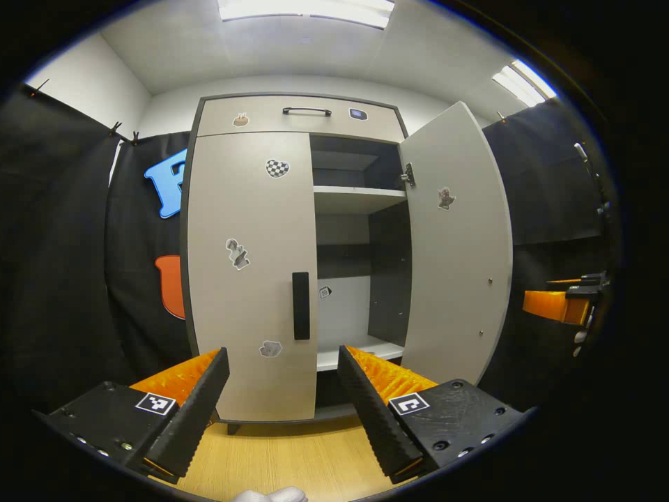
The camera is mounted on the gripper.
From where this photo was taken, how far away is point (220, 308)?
0.357 m, roughly.

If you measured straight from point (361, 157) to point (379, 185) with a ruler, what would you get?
The distance is about 0.108 m.

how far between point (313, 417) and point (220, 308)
Just about 0.409 m.

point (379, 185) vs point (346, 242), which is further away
Probably point (346, 242).

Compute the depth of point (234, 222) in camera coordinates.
It's about 0.370 m away.

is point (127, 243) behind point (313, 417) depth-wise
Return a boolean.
True

